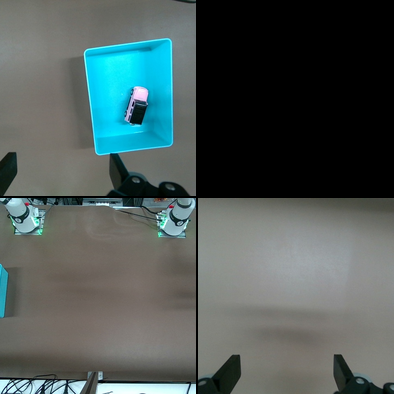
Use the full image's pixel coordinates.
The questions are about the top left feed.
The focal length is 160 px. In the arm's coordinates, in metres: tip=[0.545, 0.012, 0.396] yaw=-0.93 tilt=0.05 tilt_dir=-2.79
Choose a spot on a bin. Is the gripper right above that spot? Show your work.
Bin: pixel (107, 94)
Spot straight below the gripper: (72, 97)
Gap right in the image ~ 0.121 m
Gap up in the image ~ 0.010 m
Image right, in the arm's axes = (cos(yaw), sin(yaw)) = (cos(-0.93), sin(-0.93)) = (0.598, -0.802)
Image up, in the arm's axes = (-sin(yaw), cos(yaw)) = (0.802, 0.598)
Move = gap right * image right + gap up * image up = 0.121 * (0.598, -0.802) + 0.010 * (0.802, 0.598) = (0.080, -0.091) m
Target = tip + move = (0.545, 0.012) + (0.080, -0.091) = (0.625, -0.079) m
Length of the move = sqrt(0.080**2 + (-0.091)**2) = 0.121 m
Lined up (within 0.02 m)? 0.121 >= 0.02, so no
